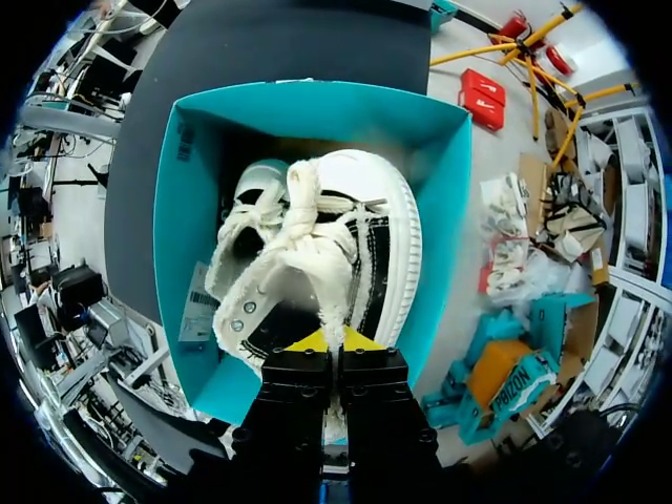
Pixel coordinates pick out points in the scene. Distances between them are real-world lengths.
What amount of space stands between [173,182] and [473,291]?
140.9cm

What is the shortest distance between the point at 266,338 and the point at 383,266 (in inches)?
3.46

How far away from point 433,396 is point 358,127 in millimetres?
1753

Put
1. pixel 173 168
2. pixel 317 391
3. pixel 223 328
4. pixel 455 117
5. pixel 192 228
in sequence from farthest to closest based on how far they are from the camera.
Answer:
pixel 192 228 > pixel 173 168 > pixel 455 117 > pixel 223 328 > pixel 317 391

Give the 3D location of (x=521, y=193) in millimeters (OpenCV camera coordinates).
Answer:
(1084, -330, 940)

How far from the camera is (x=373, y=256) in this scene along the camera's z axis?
0.429ft

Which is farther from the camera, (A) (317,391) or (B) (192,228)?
(B) (192,228)

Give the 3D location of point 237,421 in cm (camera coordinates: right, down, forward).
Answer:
(-13.3, 23.0, 20.8)

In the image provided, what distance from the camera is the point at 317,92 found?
6.20 inches

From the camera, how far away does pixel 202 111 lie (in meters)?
0.17

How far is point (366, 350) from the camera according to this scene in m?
0.09

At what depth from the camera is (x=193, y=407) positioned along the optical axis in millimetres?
210

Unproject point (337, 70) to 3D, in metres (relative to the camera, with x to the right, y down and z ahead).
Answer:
(0.001, -0.290, 0.274)

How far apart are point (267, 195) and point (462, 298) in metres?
1.28

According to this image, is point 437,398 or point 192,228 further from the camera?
point 437,398

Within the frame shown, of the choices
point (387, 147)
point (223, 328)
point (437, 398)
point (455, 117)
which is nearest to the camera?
point (223, 328)

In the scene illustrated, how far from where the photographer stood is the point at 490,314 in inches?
43.40

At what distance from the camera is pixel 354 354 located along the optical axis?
8.6cm

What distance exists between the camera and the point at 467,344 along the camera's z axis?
3.950 ft

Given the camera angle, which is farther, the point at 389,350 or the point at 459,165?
the point at 459,165

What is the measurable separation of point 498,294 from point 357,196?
127.2 centimetres

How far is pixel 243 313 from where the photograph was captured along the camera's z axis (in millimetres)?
127

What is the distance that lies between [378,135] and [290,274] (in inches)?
8.47
